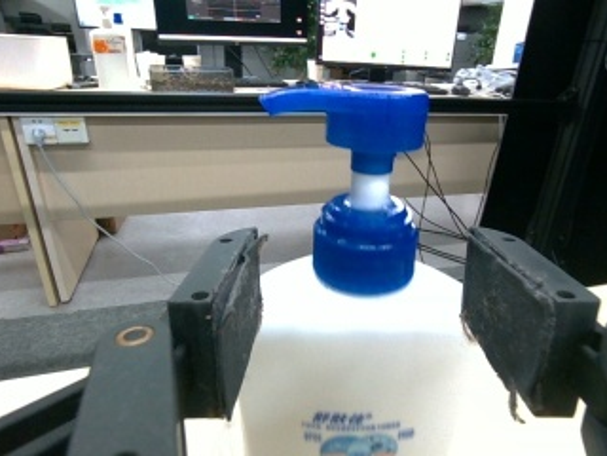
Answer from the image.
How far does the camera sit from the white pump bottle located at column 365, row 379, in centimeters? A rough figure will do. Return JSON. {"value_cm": 14}
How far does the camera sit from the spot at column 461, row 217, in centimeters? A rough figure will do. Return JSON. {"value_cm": 181}
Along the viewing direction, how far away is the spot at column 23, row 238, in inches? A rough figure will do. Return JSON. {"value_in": 77}
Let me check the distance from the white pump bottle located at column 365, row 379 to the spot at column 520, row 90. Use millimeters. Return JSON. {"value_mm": 1273}
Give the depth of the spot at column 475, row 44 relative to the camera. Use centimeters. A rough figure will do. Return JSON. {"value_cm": 455}
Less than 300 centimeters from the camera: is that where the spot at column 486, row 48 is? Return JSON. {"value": false}
